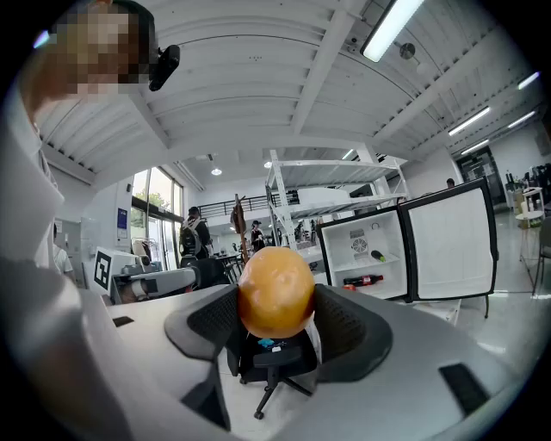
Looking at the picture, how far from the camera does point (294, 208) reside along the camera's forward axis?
1.033m

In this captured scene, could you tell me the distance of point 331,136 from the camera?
1.984m

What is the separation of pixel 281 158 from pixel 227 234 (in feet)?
14.303

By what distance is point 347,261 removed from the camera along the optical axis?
2.484 feet

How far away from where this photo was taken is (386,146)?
249.1 cm

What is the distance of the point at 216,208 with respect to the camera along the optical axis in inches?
262.31

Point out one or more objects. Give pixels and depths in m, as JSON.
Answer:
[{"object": "fruit", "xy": [275, 292], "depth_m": 0.095}]

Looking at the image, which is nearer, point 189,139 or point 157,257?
point 189,139

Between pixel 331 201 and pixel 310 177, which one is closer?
pixel 331 201

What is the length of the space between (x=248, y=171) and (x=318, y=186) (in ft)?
17.672

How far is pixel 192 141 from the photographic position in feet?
4.997

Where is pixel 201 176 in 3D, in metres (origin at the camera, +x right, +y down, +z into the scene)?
(-3.733, -2.216, 5.825)

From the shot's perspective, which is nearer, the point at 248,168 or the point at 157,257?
the point at 157,257

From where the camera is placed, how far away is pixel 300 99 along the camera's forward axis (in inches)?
52.97

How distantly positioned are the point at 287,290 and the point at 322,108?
2.375 meters

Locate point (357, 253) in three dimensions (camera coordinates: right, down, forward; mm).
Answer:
(510, 209, 729)

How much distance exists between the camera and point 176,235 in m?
4.527

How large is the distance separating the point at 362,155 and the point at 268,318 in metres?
3.025
